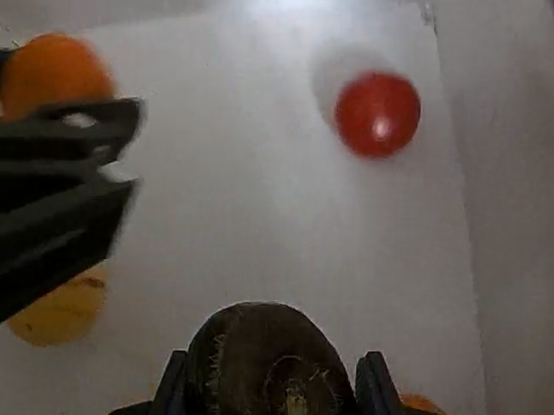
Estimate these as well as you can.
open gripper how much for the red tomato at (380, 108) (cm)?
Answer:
4 centimetres.
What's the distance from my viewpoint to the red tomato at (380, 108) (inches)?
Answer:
8 inches.
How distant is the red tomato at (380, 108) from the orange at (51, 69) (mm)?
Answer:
128 millimetres.
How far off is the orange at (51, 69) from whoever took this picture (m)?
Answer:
0.14 metres.
